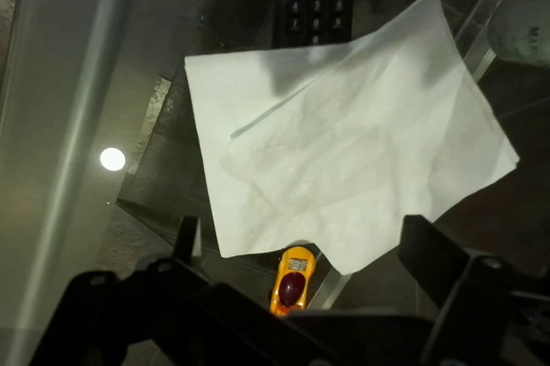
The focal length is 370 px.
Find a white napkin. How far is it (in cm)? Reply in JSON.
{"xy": [336, 157], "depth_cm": 27.7}
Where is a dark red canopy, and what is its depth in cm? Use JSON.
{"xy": [292, 288], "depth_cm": 31.9}
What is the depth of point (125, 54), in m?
0.264
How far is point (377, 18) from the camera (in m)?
0.238
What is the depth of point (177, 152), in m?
0.294
